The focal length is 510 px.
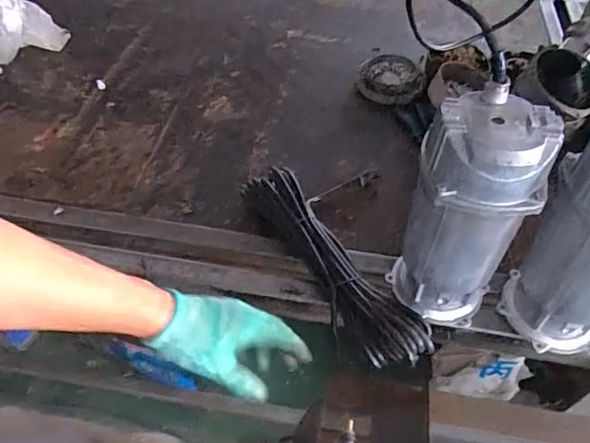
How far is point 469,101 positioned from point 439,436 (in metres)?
0.402

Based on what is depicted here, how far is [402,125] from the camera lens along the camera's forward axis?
932mm

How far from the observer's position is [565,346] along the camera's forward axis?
2.176 feet

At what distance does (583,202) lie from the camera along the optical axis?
51.4 cm

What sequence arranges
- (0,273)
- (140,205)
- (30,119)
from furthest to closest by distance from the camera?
(30,119), (140,205), (0,273)

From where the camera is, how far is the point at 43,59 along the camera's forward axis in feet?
3.537

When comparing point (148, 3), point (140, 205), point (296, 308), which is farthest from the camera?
point (148, 3)

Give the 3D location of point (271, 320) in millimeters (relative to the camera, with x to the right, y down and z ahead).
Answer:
(-25, 105, 538)

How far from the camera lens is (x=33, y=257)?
43.1 cm

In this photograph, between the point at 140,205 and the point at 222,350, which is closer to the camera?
the point at 222,350

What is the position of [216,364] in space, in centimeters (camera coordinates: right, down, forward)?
(-7.6, 13.9, 49.8)

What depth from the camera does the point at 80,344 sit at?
4.942 feet

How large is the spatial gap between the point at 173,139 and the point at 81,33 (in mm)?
452

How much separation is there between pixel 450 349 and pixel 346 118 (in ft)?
2.461

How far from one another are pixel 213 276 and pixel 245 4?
2.663 ft

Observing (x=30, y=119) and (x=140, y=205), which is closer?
(x=140, y=205)

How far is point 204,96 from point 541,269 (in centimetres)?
69.7

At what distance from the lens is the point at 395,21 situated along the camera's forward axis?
3.903 feet

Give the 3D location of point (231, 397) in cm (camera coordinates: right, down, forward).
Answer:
(-15.7, 43.1, 125.4)

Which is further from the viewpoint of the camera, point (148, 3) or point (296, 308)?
point (148, 3)

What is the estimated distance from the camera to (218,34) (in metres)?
1.226

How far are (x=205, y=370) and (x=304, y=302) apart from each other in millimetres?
251

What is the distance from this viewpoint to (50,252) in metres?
0.440
